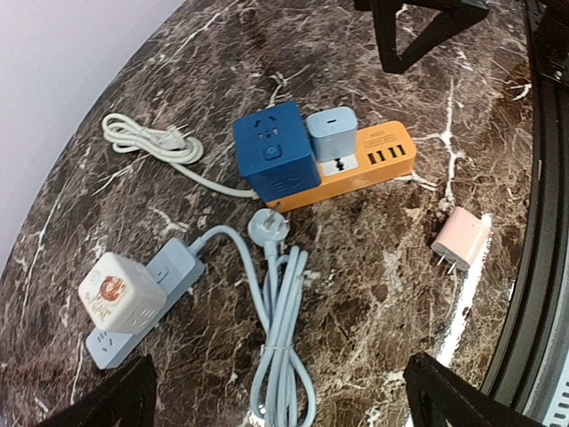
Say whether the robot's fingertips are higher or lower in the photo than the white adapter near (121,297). Lower.
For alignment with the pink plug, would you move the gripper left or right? Right.
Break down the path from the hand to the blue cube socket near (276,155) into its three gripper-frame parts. 0.2 inches to the left; 1.4 inches up; 6.6 inches forward.
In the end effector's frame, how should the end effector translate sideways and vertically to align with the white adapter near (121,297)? 5.2 inches to the left; 2.7 inches down.
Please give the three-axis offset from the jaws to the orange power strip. 4.0 inches to the right; 1.2 inches up; 8.5 inches forward.
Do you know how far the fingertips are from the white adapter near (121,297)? 7.4 inches.
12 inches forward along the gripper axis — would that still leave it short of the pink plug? No.
